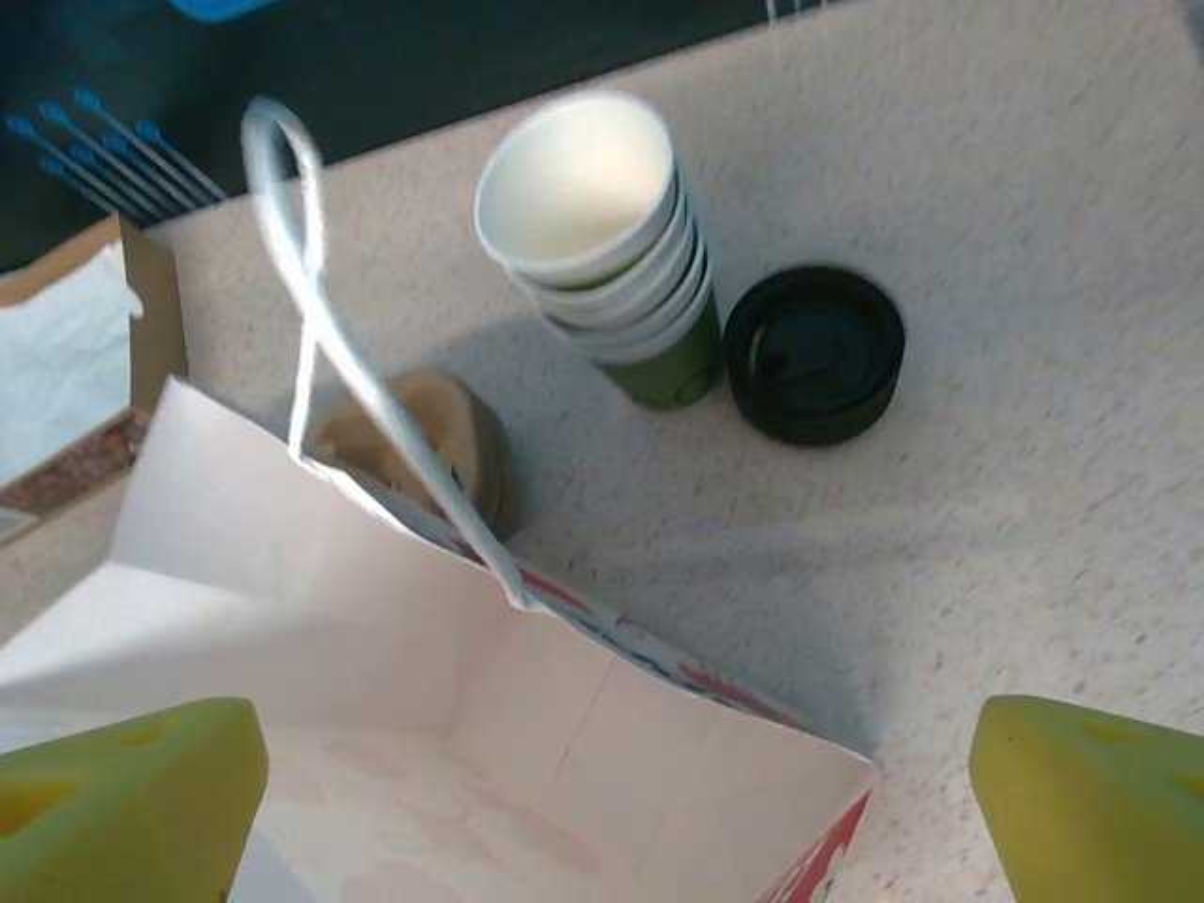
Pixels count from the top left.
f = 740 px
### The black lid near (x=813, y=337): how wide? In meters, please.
0.087

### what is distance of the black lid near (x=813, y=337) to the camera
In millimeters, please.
390

